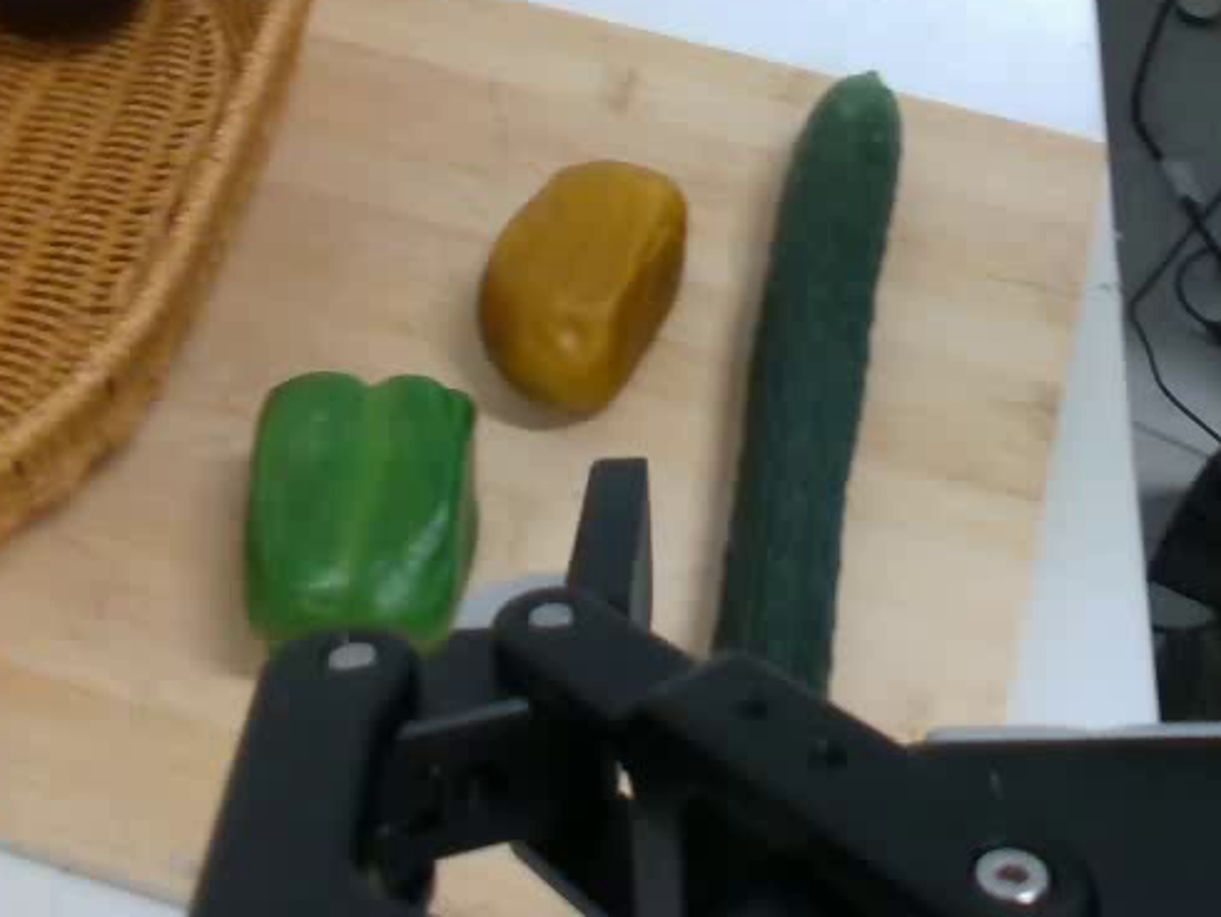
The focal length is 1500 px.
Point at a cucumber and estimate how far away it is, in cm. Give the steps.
Position in the image: (808, 380)
Endpoints: (749, 370), (865, 386)
Size in the image = sqrt((865 - 749)^2 + (386 - 370)^2) = 117 px
Real size: about 3.8 cm
Depth = focal length * real size / size in the image = 1500 * 3.8 / 117 = 48.7 cm
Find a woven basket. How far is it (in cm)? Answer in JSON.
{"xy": [103, 198], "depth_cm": 54.0}
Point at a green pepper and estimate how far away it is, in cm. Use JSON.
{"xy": [360, 504], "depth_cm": 41.7}
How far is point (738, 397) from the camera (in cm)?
51.6
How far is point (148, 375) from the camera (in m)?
0.462
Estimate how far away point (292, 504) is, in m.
0.414
